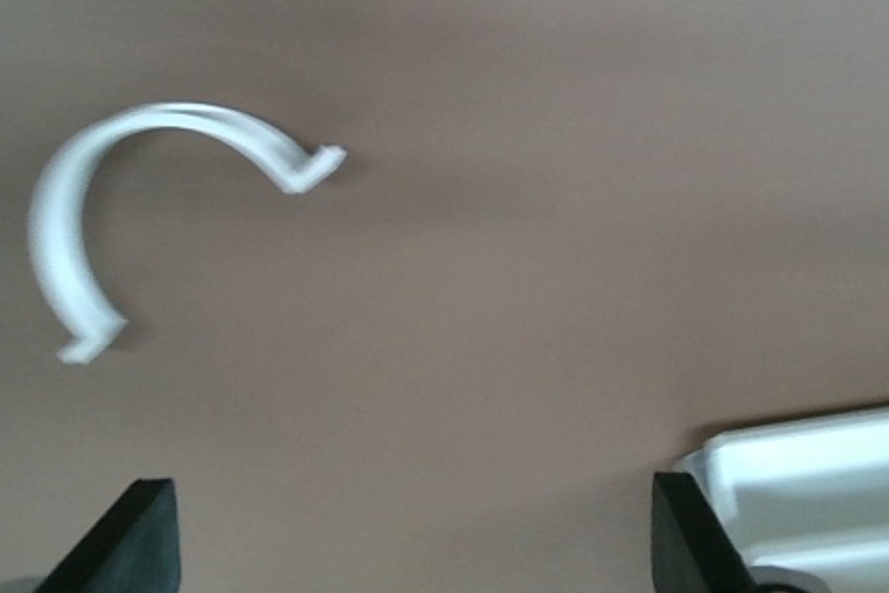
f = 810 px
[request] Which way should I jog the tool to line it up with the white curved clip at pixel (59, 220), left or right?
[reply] Left.
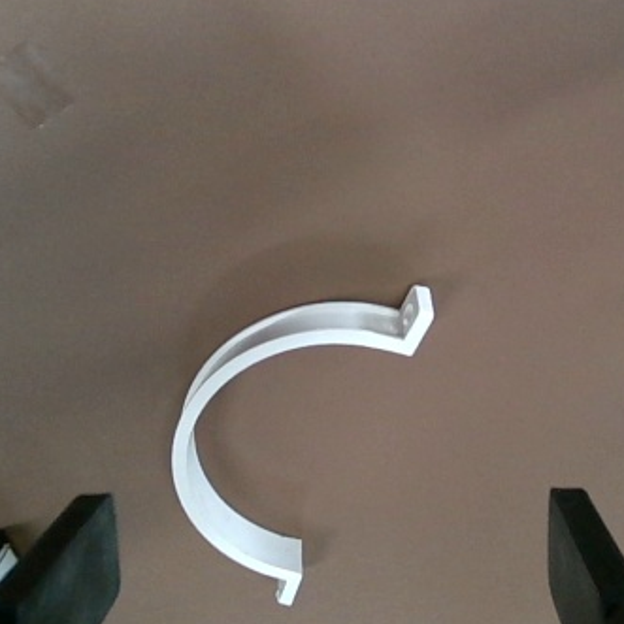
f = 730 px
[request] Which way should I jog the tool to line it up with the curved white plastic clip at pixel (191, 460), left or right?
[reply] Left.
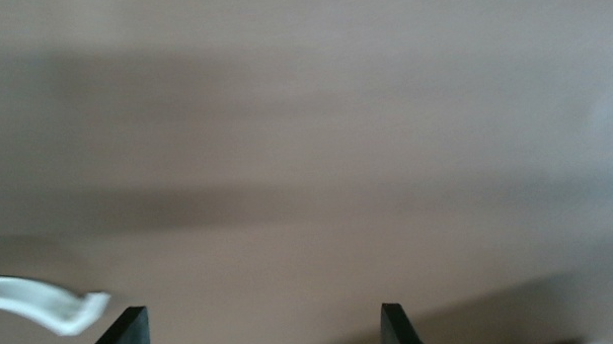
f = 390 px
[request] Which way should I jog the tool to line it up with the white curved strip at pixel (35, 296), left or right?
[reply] Left.
